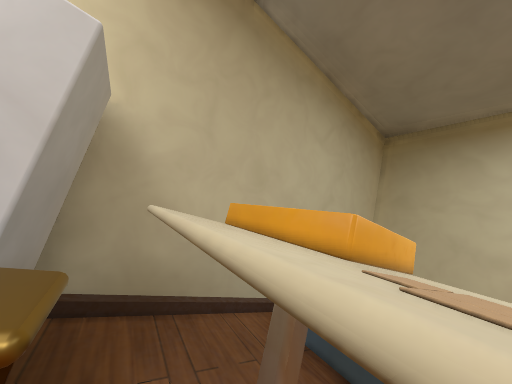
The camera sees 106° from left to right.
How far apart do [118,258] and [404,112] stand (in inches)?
156.29

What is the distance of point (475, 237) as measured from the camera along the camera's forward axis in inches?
94.79

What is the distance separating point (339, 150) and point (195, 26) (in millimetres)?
2264

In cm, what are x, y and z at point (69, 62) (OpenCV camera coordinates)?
(-64.9, -45.1, 67.8)

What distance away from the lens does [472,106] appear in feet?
8.423

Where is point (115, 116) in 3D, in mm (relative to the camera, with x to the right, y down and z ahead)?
(-981, -527, 1360)

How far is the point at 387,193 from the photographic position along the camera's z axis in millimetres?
3366

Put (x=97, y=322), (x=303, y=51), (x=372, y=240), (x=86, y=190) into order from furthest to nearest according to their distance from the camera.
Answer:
(x=303, y=51) > (x=86, y=190) > (x=97, y=322) > (x=372, y=240)

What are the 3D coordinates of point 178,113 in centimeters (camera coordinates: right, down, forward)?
(-63.5, -64.3, 159.6)

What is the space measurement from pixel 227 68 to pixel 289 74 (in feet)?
2.740

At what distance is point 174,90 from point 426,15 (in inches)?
93.14

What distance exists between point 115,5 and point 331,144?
2558 mm

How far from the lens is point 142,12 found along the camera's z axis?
145.5cm

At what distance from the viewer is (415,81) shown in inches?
95.75

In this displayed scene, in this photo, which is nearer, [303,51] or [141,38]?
[141,38]

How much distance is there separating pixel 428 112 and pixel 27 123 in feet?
13.293

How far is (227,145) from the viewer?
1844mm

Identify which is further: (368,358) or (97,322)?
(97,322)

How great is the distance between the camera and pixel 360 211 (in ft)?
10.451

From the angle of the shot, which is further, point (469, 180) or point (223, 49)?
point (469, 180)

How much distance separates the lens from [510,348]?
6.5 centimetres

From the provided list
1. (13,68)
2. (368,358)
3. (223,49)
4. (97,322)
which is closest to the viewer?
(368,358)

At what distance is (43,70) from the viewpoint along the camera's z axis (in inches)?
25.30
